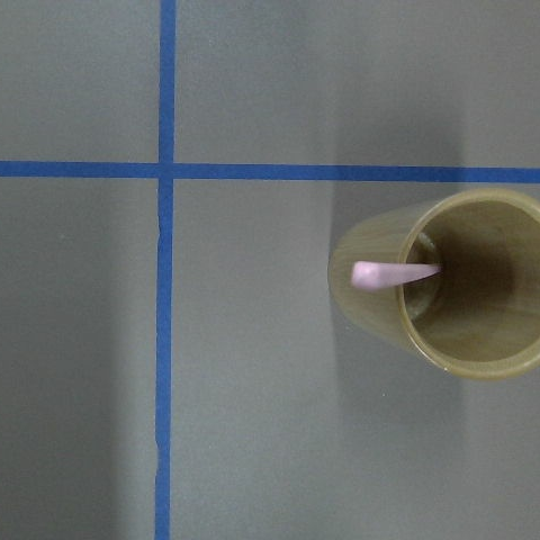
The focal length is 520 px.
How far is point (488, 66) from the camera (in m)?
0.344
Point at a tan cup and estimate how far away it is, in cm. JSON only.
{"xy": [489, 317], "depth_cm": 27.2}
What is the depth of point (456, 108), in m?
0.345
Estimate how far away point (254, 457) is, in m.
0.350
